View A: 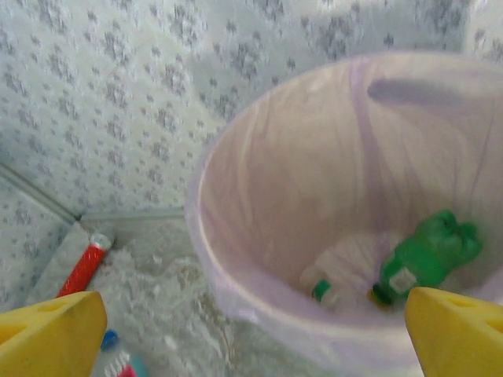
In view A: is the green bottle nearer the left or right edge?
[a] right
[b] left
a
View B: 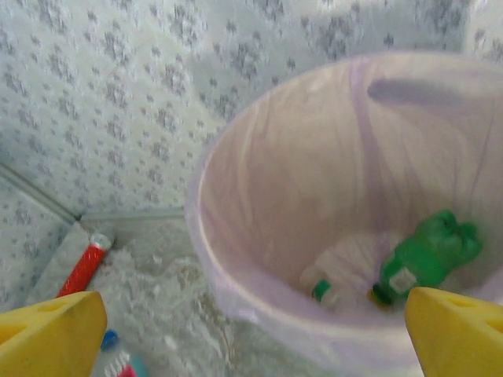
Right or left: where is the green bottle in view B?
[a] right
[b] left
a
